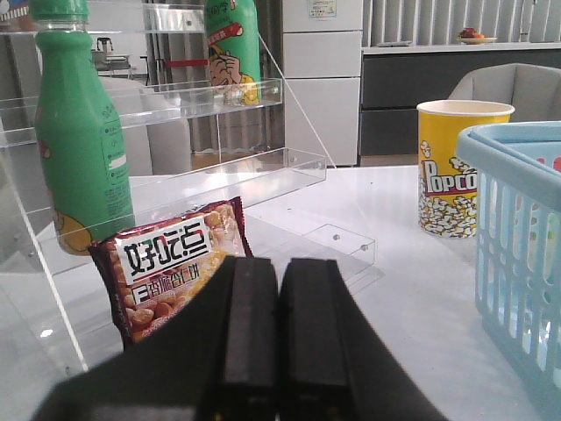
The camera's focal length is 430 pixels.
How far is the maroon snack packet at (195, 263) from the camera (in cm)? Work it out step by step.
Real span ≈ 12.9 cm
Edge pixels: (108, 294), (248, 246)
Apparent span = √((248 − 108)² + (294 − 246)²) = 148 px
Distance from the camera = focal length × real span ÷ apparent span = 430 × 12.9 ÷ 148 = 37.5 cm
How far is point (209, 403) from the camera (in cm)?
6.3
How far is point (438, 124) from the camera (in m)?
0.555
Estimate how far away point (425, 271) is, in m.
0.521
